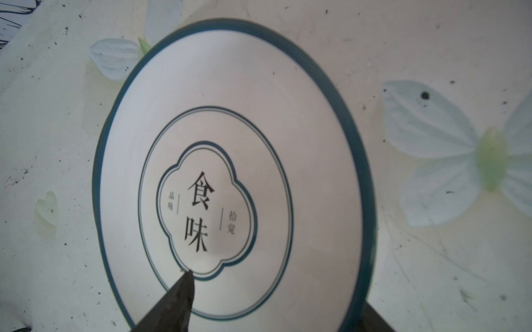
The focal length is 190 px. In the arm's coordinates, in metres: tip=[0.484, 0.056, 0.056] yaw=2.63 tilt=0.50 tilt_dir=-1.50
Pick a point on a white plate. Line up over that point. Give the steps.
White plate: at (183, 215)
Going straight down, the gripper lands at: (264, 270)
Offset right in the picture ~ -0.055 m
Offset up in the picture ~ 0.025 m
Picture right, in the arm's axes = (cos(yaw), sin(yaw)) = (cos(2.63), sin(2.63)) = (-0.872, 0.490)
Picture up, in the arm's axes = (-sin(yaw), cos(yaw)) = (-0.490, -0.872)
Move = offset right * picture right + offset up * picture up = -0.055 * (-0.872, 0.490) + 0.025 * (-0.490, -0.872) = (0.036, -0.049) m
New position = tip + move = (0.484, 0.056) + (0.036, -0.049) = (0.520, 0.007) m
Distance to move = sqrt(0.036**2 + (-0.049)**2) = 0.061 m
Lined up to begin with (within 0.02 m)? 0.061 >= 0.02, so no
